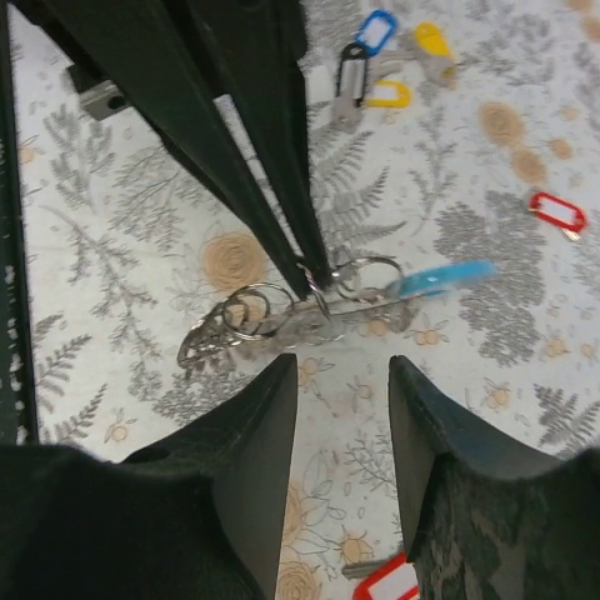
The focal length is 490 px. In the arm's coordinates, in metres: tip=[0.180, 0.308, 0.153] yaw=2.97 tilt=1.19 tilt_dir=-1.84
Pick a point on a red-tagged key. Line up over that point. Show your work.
Red-tagged key: pixel (394, 581)
Where the gripper would land: (285, 410)
Offset right in the picture ≈ 0.065 m
Offset up in the picture ≈ -0.093 m
Picture right, in the arm's axes = (cos(yaw), sin(yaw)) = (cos(2.97), sin(2.97)) = (-0.985, 0.171)
Picture up, in the arm's axes = (-sin(yaw), cos(yaw)) = (-0.171, -0.985)
Move = offset right × picture right + offset up × picture up = 0.065 × (-0.985, 0.171) + (-0.093) × (-0.171, -0.985) = (-0.048, 0.103) m
New position = tip + move = (0.180, 0.308) + (-0.048, 0.103) = (0.132, 0.411) m
Length of the move = √((-0.048)² + 0.103²) = 0.114 m
Lined up to begin with (within 0.02 m)? 0.114 ≥ 0.02, so no
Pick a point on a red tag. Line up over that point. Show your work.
Red tag: pixel (553, 209)
Where the gripper would land: (285, 410)
Offset right in the picture ≈ 0.195 m
Offset up in the picture ≈ 0.153 m
Picture right, in the arm's axes = (cos(yaw), sin(yaw)) = (cos(2.97), sin(2.97)) = (-0.985, 0.171)
Picture up, in the arm's axes = (-sin(yaw), cos(yaw)) = (-0.171, -0.985)
Move = offset right × picture right + offset up × picture up = 0.195 × (-0.985, 0.171) + 0.153 × (-0.171, -0.985) = (-0.218, -0.117) m
New position = tip + move = (0.180, 0.308) + (-0.218, -0.117) = (-0.038, 0.191) m
Length of the move = √((-0.218)² + (-0.117)²) = 0.247 m
Lined up to begin with (within 0.02 m)? 0.247 ≥ 0.02, so no
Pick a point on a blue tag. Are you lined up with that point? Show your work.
Blue tag: pixel (380, 25)
Where the gripper would land: (285, 410)
Offset right in the picture ≈ 0.060 m
Offset up in the picture ≈ 0.293 m
Picture right, in the arm's axes = (cos(yaw), sin(yaw)) = (cos(2.97), sin(2.97)) = (-0.985, 0.171)
Picture up, in the arm's axes = (-sin(yaw), cos(yaw)) = (-0.171, -0.985)
Move = offset right × picture right + offset up × picture up = 0.060 × (-0.985, 0.171) + 0.293 × (-0.171, -0.985) = (-0.109, -0.278) m
New position = tip + move = (0.180, 0.308) + (-0.109, -0.278) = (0.071, 0.030) m
Length of the move = √((-0.109)² + (-0.278)²) = 0.299 m
Lined up (within 0.02 m)? 0.299 ≥ 0.02, so no
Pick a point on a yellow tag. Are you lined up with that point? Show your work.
Yellow tag: pixel (388, 94)
Where the gripper would land: (285, 410)
Offset right in the picture ≈ 0.066 m
Offset up in the picture ≈ 0.231 m
Picture right, in the arm's axes = (cos(yaw), sin(yaw)) = (cos(2.97), sin(2.97)) = (-0.985, 0.171)
Picture up, in the arm's axes = (-sin(yaw), cos(yaw)) = (-0.171, -0.985)
Move = offset right × picture right + offset up × picture up = 0.066 × (-0.985, 0.171) + 0.231 × (-0.171, -0.985) = (-0.105, -0.216) m
New position = tip + move = (0.180, 0.308) + (-0.105, -0.216) = (0.075, 0.092) m
Length of the move = √((-0.105)² + (-0.216)²) = 0.240 m
Lined up (within 0.02 m)? 0.240 ≥ 0.02, so no
